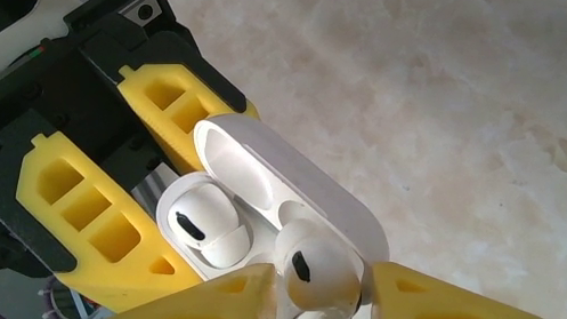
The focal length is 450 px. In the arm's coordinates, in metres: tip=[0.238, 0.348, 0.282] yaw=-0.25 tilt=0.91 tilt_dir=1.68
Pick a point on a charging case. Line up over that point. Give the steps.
Charging case: pixel (273, 184)
Spot straight below the gripper: (320, 285)
Error right in the picture ≈ -0.012 m
Error up in the picture ≈ 0.023 m
Picture right, in the arm's axes = (cos(yaw), sin(yaw)) = (cos(-0.25), sin(-0.25)) = (0.969, -0.247)
Picture up, in the arm's axes = (-sin(yaw), cos(yaw)) = (0.247, 0.969)
Move = error right · picture right + error up · picture up = -0.012 · (0.969, -0.247) + 0.023 · (0.247, 0.969) = (-0.006, 0.025) m
Target = tip + move = (0.238, 0.348) + (-0.006, 0.025) = (0.232, 0.373) m
Length of the move = √((-0.006)² + 0.025²) = 0.026 m
Lined up already (within 0.02 m)? 0.026 ≥ 0.02, so no
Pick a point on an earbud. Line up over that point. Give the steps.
Earbud: pixel (204, 218)
Spot straight below the gripper: (320, 285)
Error right in the picture ≈ -0.030 m
Error up in the picture ≈ 0.016 m
Picture right, in the arm's axes = (cos(yaw), sin(yaw)) = (cos(-0.25), sin(-0.25)) = (0.969, -0.247)
Picture up, in the arm's axes = (-sin(yaw), cos(yaw)) = (0.247, 0.969)
Move = error right · picture right + error up · picture up = -0.030 · (0.969, -0.247) + 0.016 · (0.247, 0.969) = (-0.025, 0.023) m
Target = tip + move = (0.238, 0.348) + (-0.025, 0.023) = (0.213, 0.371) m
Length of the move = √((-0.025)² + 0.023²) = 0.034 m
Lined up already (within 0.02 m)? 0.034 ≥ 0.02, so no
